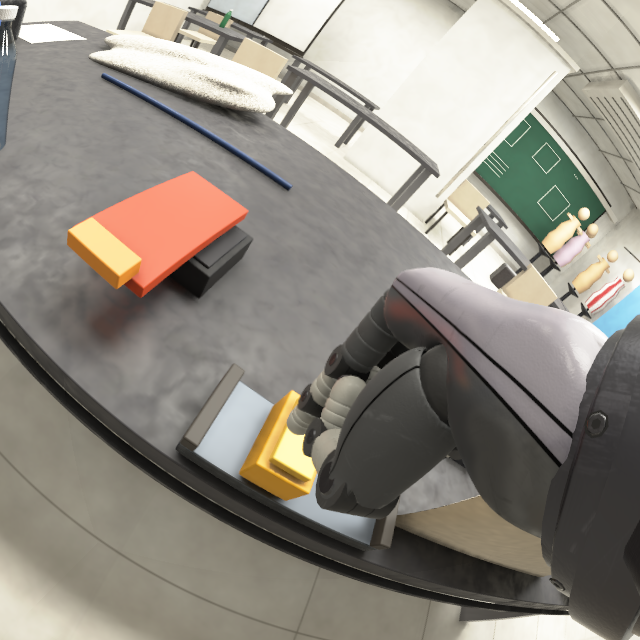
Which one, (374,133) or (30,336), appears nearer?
(30,336)

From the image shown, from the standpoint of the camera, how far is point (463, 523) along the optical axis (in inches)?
10.29

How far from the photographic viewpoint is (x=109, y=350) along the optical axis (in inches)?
10.49

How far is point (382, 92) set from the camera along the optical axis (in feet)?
17.116

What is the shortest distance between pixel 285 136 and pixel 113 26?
5147mm

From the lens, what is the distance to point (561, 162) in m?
4.656

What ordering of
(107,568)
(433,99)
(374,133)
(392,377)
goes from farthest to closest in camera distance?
(374,133), (433,99), (107,568), (392,377)

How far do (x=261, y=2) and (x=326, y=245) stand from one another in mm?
6008

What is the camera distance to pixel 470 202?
3678 mm

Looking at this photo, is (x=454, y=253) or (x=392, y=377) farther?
(x=454, y=253)

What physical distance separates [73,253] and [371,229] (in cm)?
64.5

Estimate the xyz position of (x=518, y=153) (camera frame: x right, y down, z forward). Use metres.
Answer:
(3.767, -3.160, 4.908)

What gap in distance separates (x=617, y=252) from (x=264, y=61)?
22.977 ft

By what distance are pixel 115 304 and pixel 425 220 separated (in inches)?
170.85

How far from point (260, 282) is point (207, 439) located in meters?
0.241

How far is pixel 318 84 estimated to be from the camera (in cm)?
224.2

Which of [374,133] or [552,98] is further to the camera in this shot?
[552,98]

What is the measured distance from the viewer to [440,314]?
0.270 feet

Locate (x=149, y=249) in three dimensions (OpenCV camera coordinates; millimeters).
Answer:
(-159, -66, 274)

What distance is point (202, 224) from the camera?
1.102ft

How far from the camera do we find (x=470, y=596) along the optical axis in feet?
1.083

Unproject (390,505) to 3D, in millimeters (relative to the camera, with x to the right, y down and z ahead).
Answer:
(22, 58, 89)

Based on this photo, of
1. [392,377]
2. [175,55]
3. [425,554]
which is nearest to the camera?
[392,377]
